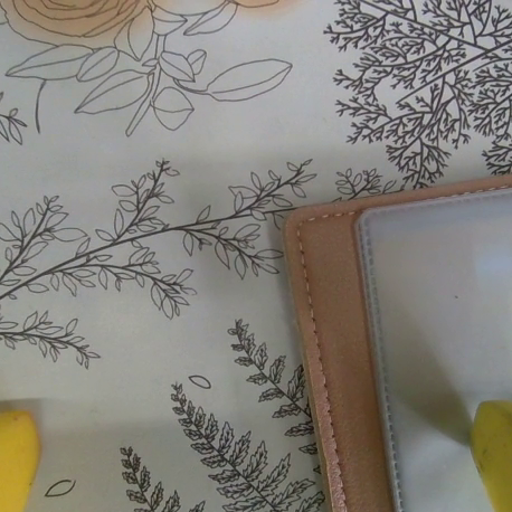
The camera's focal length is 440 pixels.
Follow the gripper's pointing line: does it get within 2 centimetres of the card holder near x=326, y=257?
(A) No (B) Yes
A
i need the depth for the card holder near x=326, y=257
(A) 6.0 centimetres (B) 10.0 centimetres
B
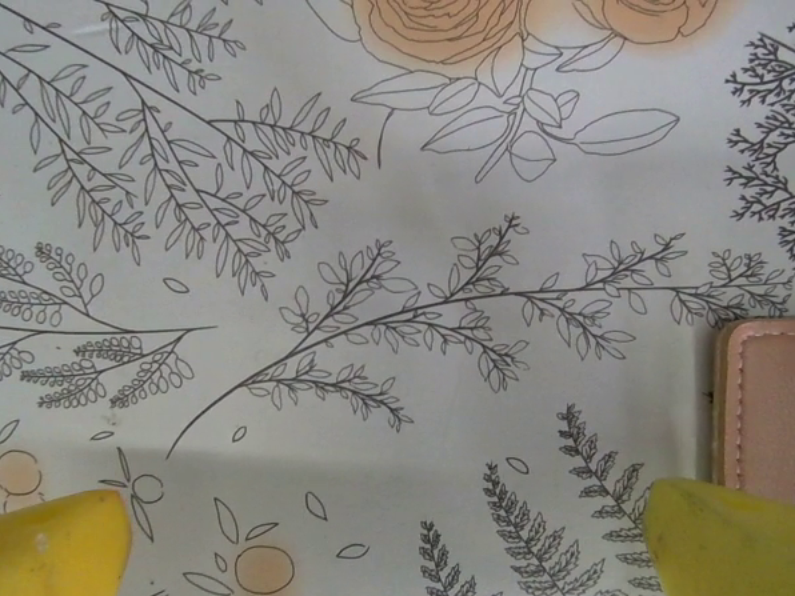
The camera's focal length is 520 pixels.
i need the depth for the card holder near x=754, y=443
(A) 10.3 centimetres (B) 7.0 centimetres
A
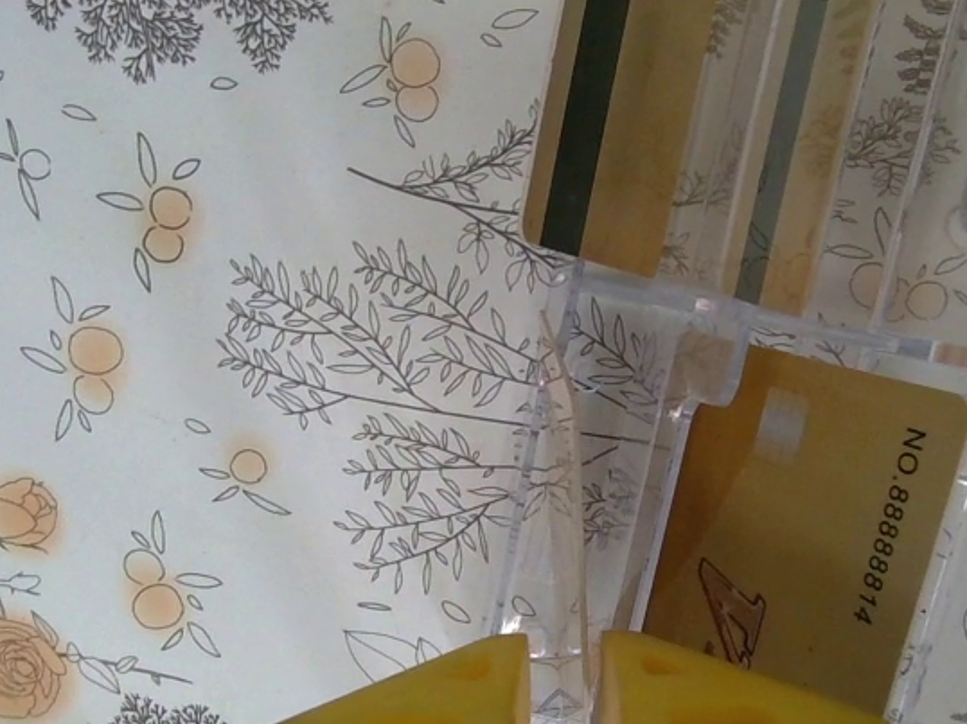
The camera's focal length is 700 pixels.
i need the depth for the thin tan credit card near x=816, y=480
(A) 68.3 centimetres (B) 35.3 centimetres (C) 18.2 centimetres (D) 9.4 centimetres
D
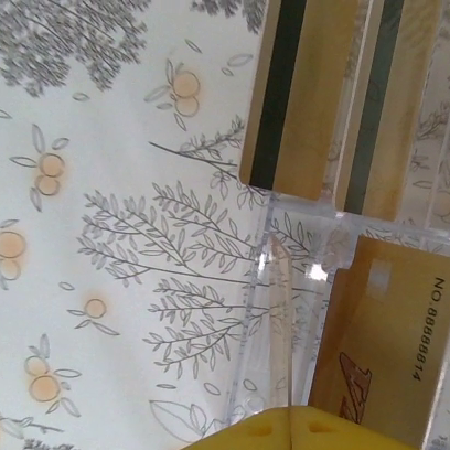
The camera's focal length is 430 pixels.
i need the depth for the thin tan credit card near x=393, y=303
(A) 1.1 centimetres (B) 2.4 centimetres (C) 11.1 centimetres (D) 5.2 centimetres
C
